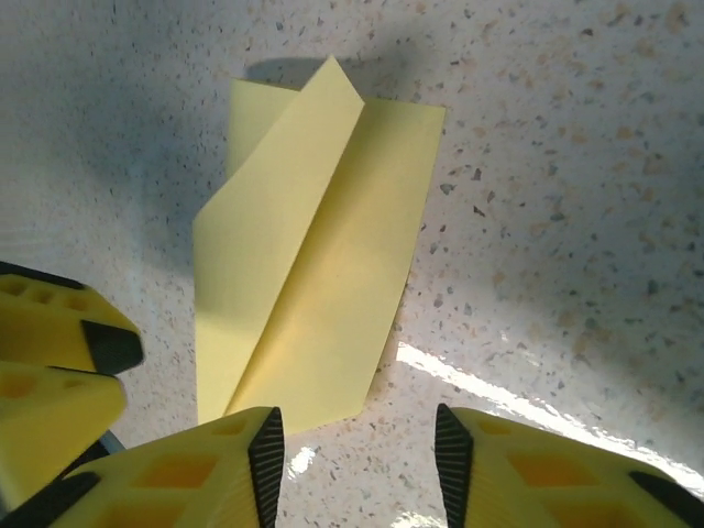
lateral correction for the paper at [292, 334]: left
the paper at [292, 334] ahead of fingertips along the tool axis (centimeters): 7
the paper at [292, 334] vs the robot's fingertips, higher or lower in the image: higher
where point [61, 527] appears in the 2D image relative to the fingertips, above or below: below
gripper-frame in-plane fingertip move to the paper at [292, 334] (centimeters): left by 3; down by 3
